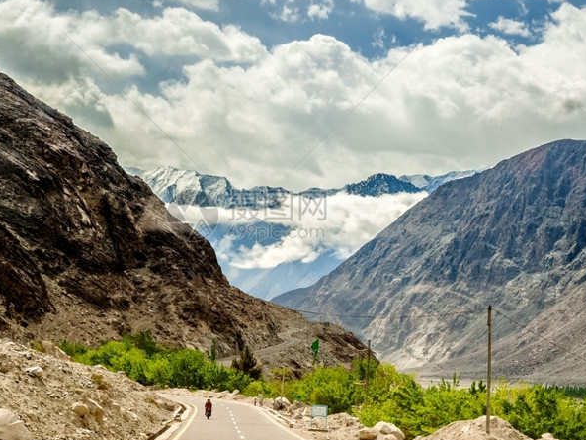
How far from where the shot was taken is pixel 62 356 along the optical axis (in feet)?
133

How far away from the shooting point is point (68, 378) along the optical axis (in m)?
21.0

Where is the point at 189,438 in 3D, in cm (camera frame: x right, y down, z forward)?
(-374, 785, 2767)

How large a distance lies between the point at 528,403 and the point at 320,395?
76.5ft

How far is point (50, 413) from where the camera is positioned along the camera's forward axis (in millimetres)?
17152

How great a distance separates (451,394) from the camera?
3430cm

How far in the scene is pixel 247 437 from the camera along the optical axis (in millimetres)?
30465

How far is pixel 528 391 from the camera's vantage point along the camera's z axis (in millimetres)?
32233

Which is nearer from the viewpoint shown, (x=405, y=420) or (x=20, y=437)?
(x=20, y=437)

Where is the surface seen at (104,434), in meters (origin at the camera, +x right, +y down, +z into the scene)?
(-4.98, 5.66, 20.18)

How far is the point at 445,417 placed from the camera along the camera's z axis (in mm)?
33051

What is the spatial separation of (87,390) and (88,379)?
10.6 feet

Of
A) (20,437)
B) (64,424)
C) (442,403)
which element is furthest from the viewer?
(442,403)

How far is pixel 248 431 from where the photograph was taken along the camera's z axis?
34310mm

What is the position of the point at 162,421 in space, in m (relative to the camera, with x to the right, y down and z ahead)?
(-5.76, 8.90, 33.89)

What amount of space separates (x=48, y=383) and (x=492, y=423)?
564 inches

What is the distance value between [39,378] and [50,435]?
9.95 feet

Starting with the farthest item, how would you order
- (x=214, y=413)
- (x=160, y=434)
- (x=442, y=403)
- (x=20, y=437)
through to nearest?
(x=214, y=413)
(x=442, y=403)
(x=160, y=434)
(x=20, y=437)

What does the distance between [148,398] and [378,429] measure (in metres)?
15.4

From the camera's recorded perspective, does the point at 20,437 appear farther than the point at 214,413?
No

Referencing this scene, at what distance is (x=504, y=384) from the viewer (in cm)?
3615

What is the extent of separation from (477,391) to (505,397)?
2854 mm

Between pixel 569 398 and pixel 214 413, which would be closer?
pixel 569 398
